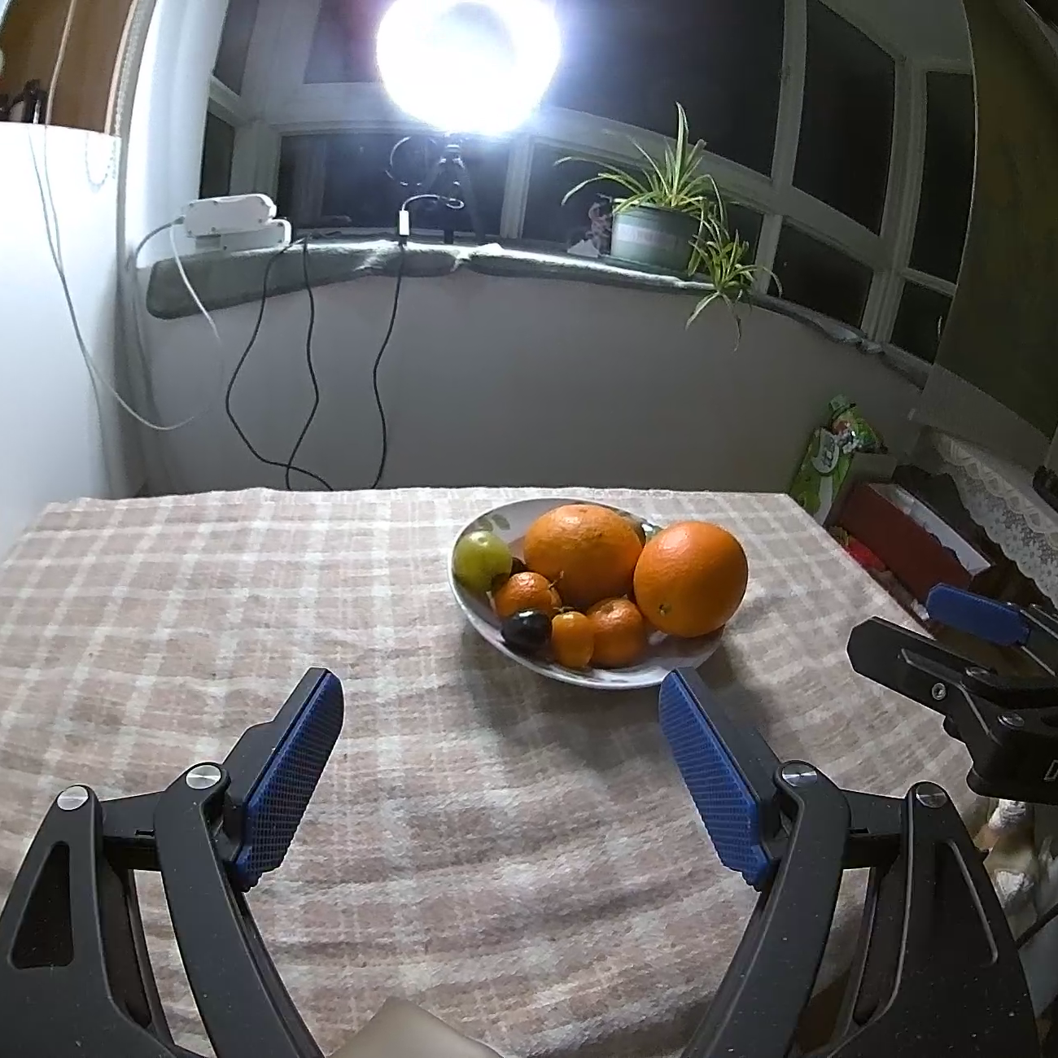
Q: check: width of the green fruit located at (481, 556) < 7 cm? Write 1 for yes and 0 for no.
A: 1
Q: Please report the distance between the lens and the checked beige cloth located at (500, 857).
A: ~19 cm
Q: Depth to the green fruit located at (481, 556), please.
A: ~28 cm
